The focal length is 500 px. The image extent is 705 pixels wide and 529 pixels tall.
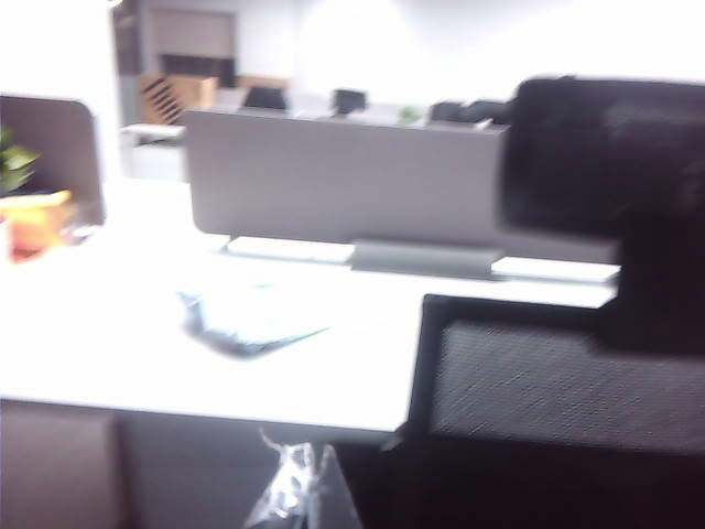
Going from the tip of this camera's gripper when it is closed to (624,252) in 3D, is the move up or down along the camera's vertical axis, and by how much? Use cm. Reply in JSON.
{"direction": "up", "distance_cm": 4.9}

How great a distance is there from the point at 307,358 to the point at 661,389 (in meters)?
0.48

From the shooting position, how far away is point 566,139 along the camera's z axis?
0.45m

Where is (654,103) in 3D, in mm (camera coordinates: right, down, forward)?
(253, -141, 434)

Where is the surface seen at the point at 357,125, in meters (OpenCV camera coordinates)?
(-0.010, -0.328, 1.164)

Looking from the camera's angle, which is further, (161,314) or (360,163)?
(360,163)

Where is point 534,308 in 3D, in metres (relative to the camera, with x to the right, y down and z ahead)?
(0.162, 0.039, 0.469)

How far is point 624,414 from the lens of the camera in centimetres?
53.8

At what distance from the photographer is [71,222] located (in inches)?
48.83

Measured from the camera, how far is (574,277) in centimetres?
127.0

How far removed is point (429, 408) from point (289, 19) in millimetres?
6313

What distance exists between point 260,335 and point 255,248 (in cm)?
54.4

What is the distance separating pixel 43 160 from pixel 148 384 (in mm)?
805

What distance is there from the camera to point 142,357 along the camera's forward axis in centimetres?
76.1

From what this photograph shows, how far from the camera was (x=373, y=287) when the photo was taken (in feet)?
3.63

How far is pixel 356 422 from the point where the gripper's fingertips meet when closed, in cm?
57.6

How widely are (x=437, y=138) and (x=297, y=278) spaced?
0.46 meters

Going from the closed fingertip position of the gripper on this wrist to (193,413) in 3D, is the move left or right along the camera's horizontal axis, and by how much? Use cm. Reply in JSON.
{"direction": "left", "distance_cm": 20.7}

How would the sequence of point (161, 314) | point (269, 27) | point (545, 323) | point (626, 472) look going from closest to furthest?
1. point (545, 323)
2. point (626, 472)
3. point (161, 314)
4. point (269, 27)

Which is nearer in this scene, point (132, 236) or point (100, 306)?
point (100, 306)

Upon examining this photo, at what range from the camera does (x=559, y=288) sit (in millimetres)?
1181

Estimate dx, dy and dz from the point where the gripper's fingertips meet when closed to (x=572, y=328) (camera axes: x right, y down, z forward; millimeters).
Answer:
(207, 22, 378)

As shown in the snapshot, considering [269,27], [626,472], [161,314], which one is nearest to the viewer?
[626,472]

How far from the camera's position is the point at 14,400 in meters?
0.65

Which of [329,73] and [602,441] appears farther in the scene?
[329,73]

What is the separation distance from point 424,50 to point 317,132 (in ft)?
15.94

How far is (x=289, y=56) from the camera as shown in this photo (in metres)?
6.11
